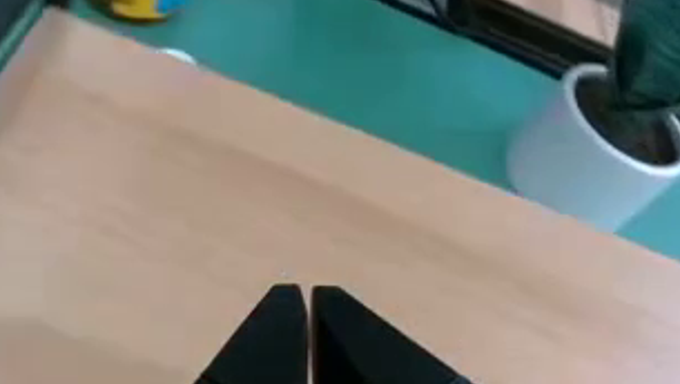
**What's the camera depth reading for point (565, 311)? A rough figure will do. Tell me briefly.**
Around 0.26 meters.

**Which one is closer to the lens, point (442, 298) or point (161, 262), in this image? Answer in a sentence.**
It's point (161, 262).

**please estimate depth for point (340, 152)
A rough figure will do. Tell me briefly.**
Close to 0.26 meters.

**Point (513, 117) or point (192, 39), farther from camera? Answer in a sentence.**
That would be point (513, 117).

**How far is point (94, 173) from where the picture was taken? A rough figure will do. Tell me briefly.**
Looks like 0.21 meters.

